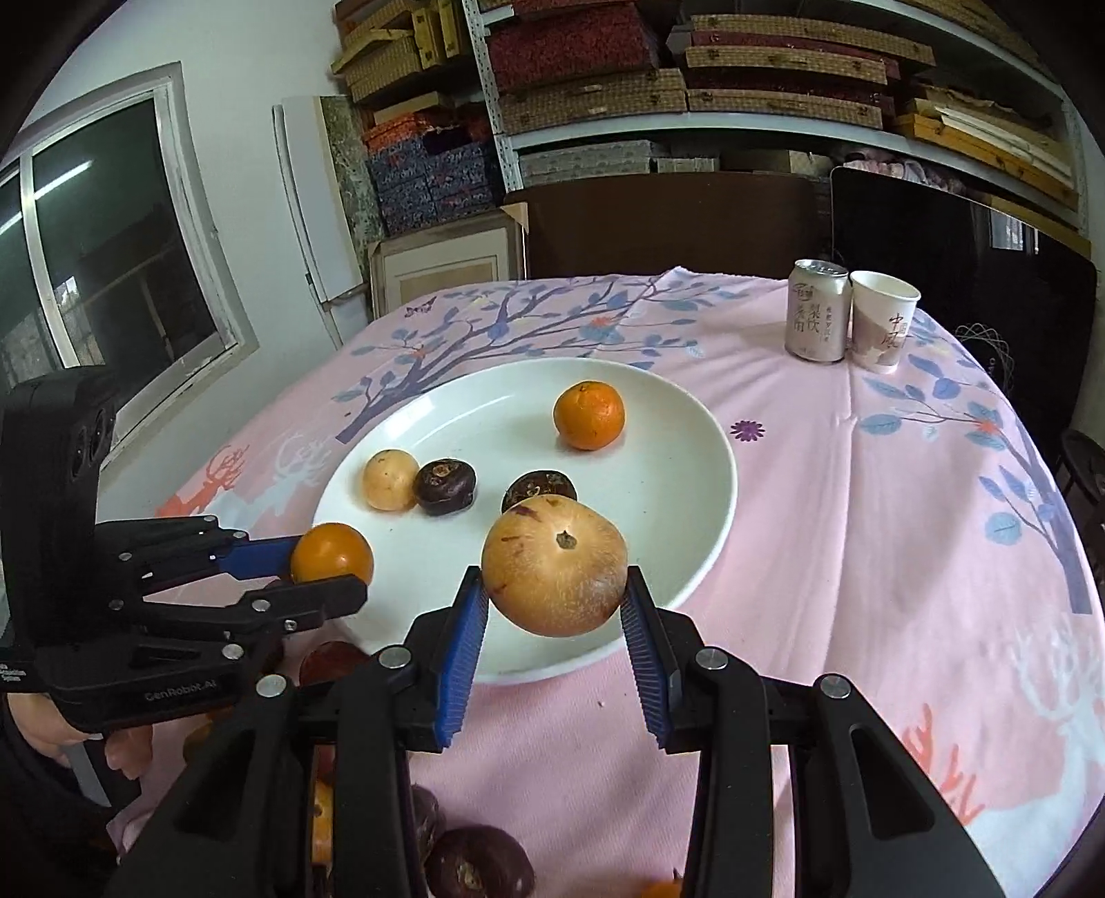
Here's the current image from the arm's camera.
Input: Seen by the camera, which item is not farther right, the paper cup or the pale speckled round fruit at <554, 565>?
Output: the pale speckled round fruit
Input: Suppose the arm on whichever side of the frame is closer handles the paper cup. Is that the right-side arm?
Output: yes
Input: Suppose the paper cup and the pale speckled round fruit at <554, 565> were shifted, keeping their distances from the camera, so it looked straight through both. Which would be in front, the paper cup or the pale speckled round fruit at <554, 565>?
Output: the pale speckled round fruit
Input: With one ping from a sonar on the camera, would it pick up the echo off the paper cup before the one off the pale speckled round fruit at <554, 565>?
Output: no
